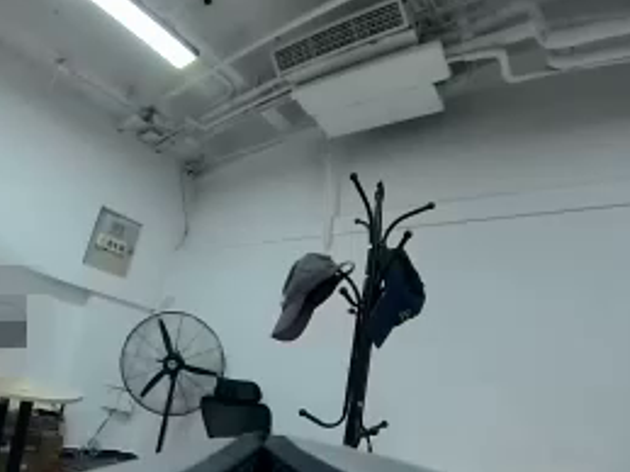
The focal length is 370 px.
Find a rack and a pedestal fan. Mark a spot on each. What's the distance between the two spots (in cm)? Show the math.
Rack: pixel (363, 298), depth: about 96.2 cm
Pedestal fan: pixel (173, 358), depth: about 255.2 cm
Offset across the image: about 111.1 cm
Depth offset = 255.2 - 96.2 = 159.0 cm
Straight-line distance = sqrt(offset across the image^2 + depth offset^2) = sqrt(111.1^2 + 159.0^2) = 194.0 cm
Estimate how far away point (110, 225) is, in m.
3.10
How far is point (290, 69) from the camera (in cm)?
207.3
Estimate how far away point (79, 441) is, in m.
2.80
